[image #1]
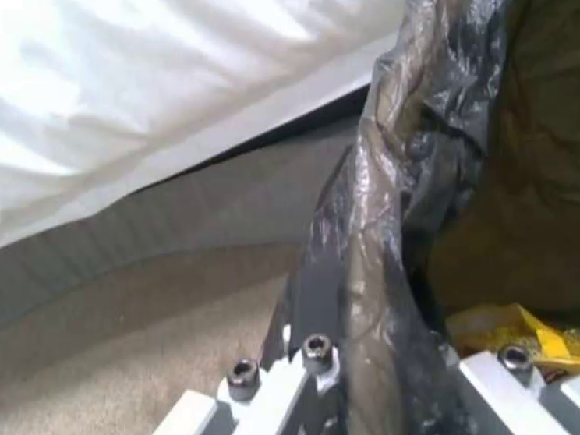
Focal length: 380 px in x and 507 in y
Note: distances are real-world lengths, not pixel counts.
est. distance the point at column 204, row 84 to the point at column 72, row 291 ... 20.9 inches
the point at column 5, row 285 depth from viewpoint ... 27.2 inches
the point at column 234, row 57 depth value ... 14.5 inches
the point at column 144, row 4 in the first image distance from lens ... 13.2 inches
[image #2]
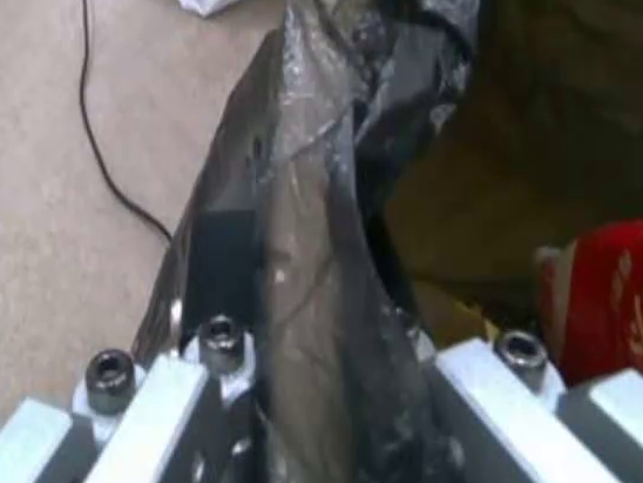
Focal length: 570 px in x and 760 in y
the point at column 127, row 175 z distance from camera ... 29.9 inches
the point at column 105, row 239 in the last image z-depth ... 27.9 inches
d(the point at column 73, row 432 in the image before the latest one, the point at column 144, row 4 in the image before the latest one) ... 19.9 inches
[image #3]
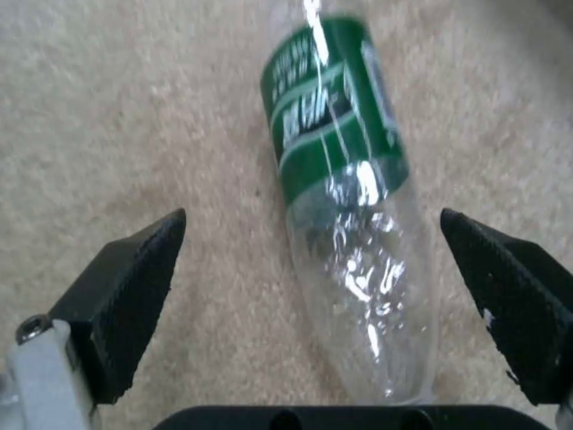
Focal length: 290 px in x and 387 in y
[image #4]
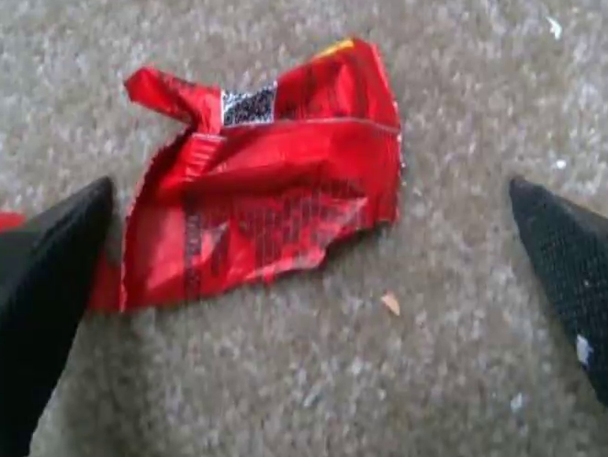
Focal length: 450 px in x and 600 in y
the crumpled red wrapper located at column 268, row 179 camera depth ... 4.7 inches
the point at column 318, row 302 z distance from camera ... 5.1 inches
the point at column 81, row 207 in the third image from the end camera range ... 28.9 inches
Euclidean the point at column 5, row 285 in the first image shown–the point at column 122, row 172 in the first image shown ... 17.0 inches
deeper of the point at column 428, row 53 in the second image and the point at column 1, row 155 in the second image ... The point at column 1, row 155 in the second image
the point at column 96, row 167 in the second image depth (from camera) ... 30.3 inches
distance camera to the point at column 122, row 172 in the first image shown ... 16.7 inches
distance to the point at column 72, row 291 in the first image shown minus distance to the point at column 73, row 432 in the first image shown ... 5.9 inches
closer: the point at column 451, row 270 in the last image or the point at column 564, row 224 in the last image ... The point at column 564, row 224 in the last image
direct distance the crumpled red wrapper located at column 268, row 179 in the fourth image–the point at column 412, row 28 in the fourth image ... 2.5 inches
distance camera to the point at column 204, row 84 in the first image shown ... 15.0 inches
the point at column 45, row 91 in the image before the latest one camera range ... 8.5 inches
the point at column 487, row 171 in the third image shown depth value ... 8.3 inches
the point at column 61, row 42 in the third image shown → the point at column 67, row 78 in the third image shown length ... 1.2 inches
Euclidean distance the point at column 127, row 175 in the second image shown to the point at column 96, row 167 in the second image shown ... 2.0 inches
